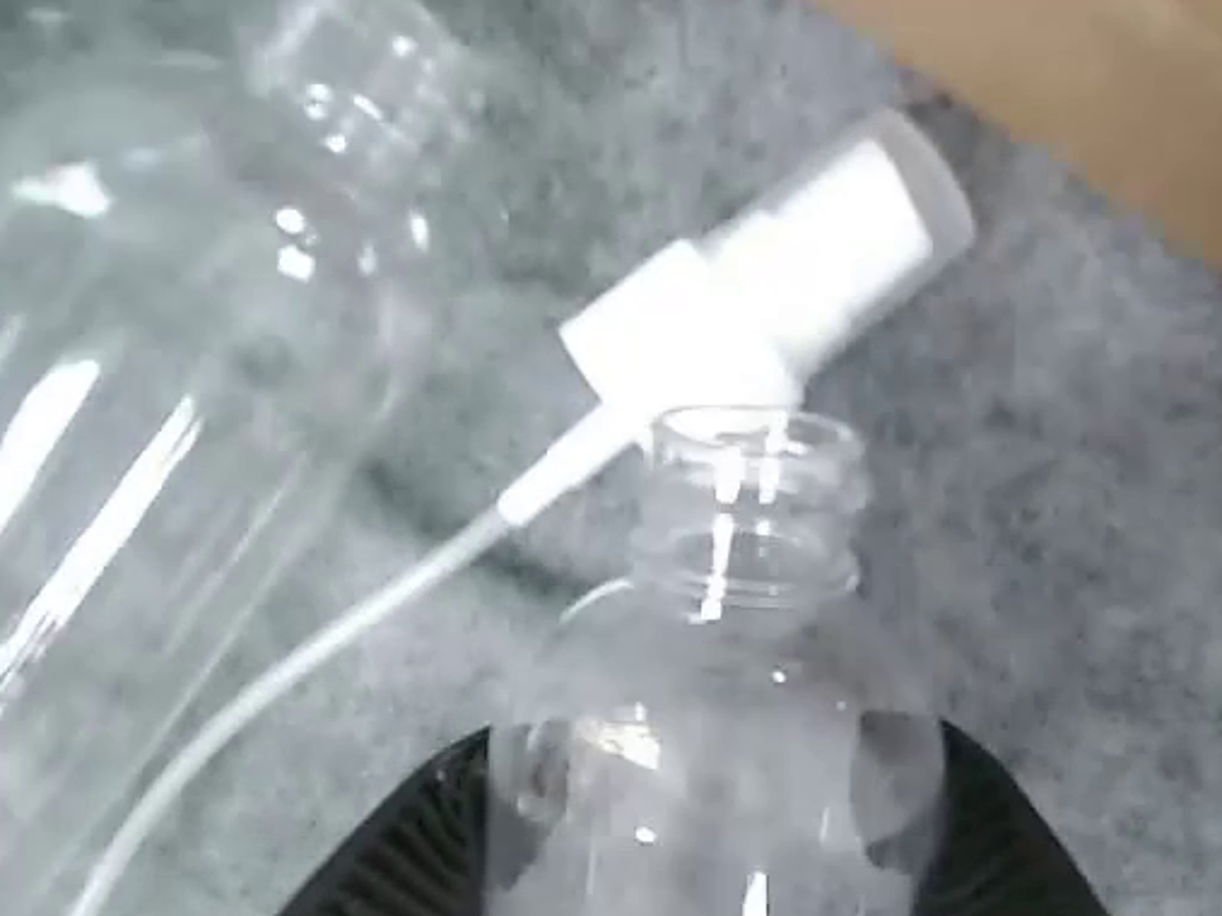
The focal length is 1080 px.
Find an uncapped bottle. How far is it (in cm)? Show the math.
Location: (736, 594)
Endpoints: (490, 776), (941, 776)
Size in pixels = 941 − 490 = 451 px
Physical size ≈ 4.8 cm
Depth = focal length × physical size / size in pixels = 1080 × 4.8 / 451 = 11.5 cm
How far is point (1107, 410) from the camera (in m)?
0.128
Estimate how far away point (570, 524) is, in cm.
13.1
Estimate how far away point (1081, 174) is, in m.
0.121
